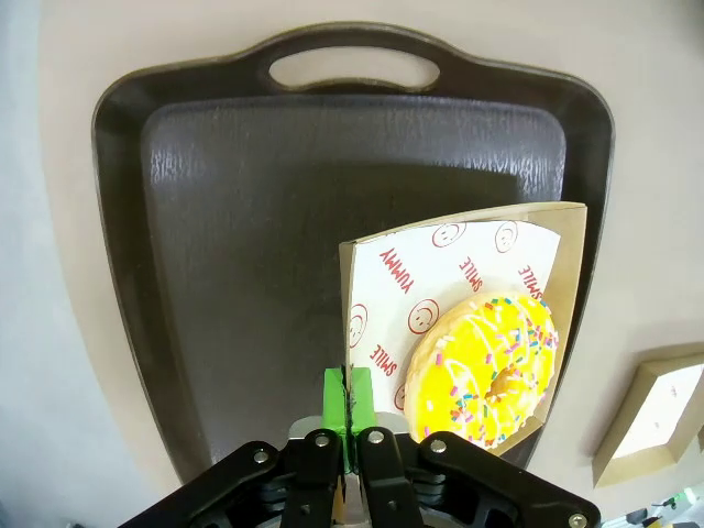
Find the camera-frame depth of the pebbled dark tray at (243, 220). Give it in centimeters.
The pebbled dark tray at (243, 220) sits about 22.3 cm away.
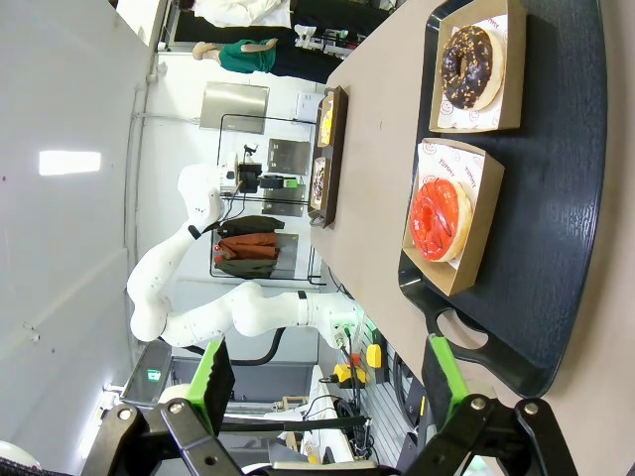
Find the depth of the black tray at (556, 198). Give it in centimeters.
The black tray at (556, 198) sits about 24.2 cm away.
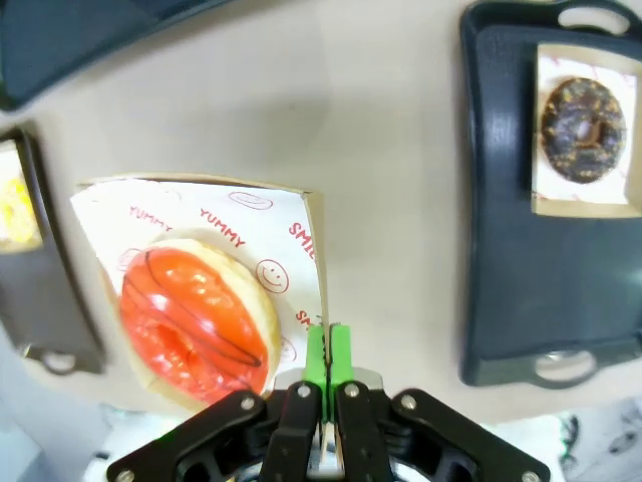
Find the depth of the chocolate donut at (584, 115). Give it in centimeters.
The chocolate donut at (584, 115) sits about 22.7 cm away.
